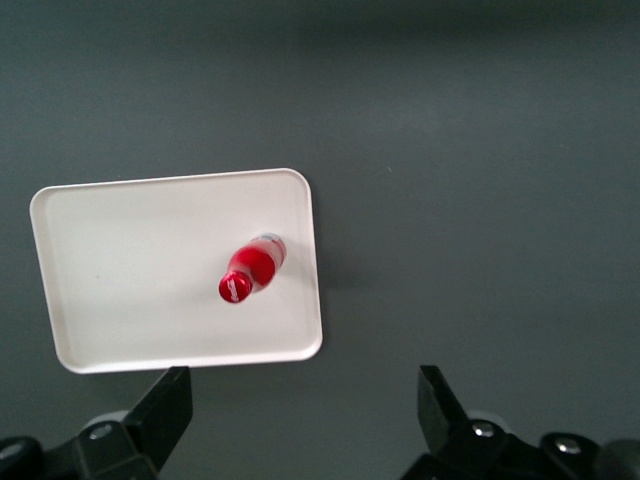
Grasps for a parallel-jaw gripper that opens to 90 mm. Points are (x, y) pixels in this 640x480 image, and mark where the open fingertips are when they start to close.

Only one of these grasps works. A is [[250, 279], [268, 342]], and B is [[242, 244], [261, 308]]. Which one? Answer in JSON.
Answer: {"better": "B", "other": "finger_hits_object"}

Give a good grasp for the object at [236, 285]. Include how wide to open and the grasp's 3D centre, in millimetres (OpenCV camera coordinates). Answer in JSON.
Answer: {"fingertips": [[224, 255], [268, 289]], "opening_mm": 55, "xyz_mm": [-76, 32, 379]}

